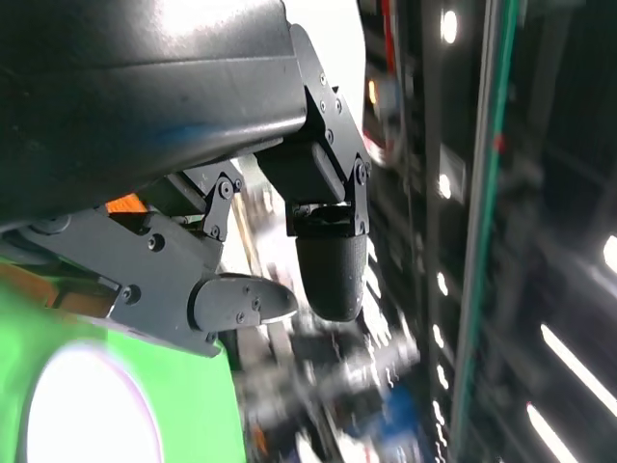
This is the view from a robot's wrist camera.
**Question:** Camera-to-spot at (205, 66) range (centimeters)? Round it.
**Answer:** About 6 cm.

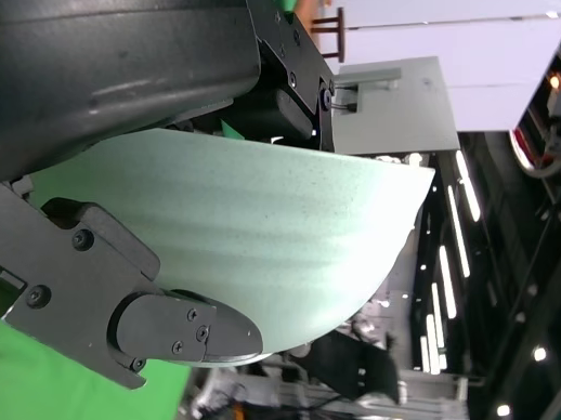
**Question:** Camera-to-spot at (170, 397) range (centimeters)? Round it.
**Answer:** About 70 cm.

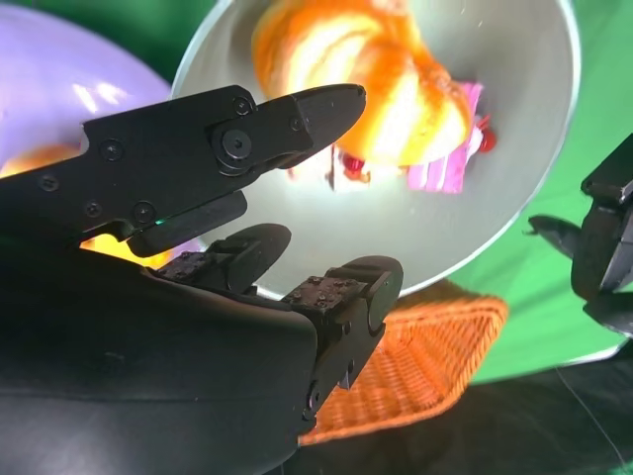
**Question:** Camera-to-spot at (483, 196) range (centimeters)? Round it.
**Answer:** About 27 cm.

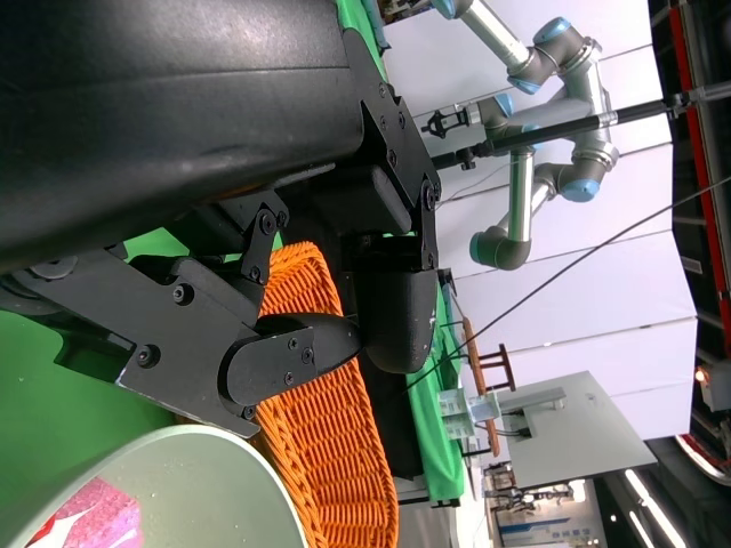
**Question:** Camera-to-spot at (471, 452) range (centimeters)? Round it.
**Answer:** About 103 cm.

